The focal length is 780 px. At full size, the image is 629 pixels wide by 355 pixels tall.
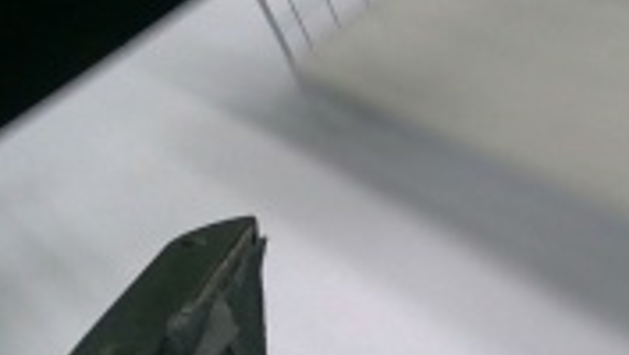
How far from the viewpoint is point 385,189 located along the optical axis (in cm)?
39.1

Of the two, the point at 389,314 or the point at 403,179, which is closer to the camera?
the point at 389,314

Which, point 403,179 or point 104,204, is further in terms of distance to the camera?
point 104,204

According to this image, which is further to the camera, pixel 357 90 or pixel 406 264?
pixel 357 90

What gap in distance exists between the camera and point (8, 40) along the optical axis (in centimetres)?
101.0

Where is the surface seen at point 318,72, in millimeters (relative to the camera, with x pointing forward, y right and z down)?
(468, 4, -62)

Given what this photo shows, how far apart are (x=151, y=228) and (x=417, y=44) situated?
18.2 centimetres

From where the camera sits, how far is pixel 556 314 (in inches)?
11.79

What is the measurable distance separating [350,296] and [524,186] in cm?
9.6

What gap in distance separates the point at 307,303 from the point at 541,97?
0.15m

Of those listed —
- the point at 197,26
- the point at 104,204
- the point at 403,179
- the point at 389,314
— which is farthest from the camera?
the point at 197,26

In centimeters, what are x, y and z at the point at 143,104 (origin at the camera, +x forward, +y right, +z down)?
(53.9, -11.0, -4.7)

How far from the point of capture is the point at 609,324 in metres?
0.29

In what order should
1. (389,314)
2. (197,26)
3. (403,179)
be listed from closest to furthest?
(389,314) < (403,179) < (197,26)

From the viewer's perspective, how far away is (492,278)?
0.33m

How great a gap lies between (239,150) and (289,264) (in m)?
0.10

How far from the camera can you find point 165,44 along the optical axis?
588 mm

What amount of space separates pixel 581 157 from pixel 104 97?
13.77 inches

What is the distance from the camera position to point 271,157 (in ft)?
1.47

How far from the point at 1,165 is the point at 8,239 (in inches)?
3.22

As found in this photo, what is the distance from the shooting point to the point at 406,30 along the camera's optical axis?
46.3 centimetres

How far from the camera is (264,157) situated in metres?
0.45

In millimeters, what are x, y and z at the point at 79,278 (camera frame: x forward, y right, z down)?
(432, -123, 55)
